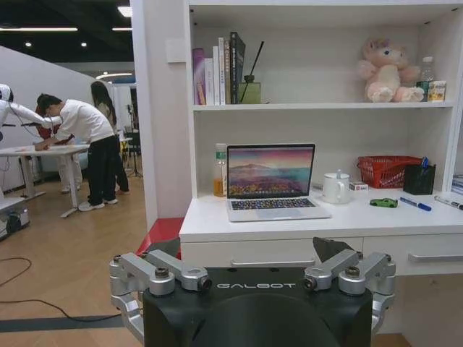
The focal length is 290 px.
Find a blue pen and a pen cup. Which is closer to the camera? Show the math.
Blue pen: pixel (415, 204), depth: about 95.1 cm
Pen cup: pixel (418, 179), depth: about 106.0 cm
Depths: 95.1 < 106.0
Closer: blue pen
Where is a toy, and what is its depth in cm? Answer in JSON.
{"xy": [383, 204], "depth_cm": 94.6}
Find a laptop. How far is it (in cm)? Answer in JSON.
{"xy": [272, 181], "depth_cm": 100.2}
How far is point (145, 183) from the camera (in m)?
1.301
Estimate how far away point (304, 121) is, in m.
1.272
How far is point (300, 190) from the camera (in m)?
1.028
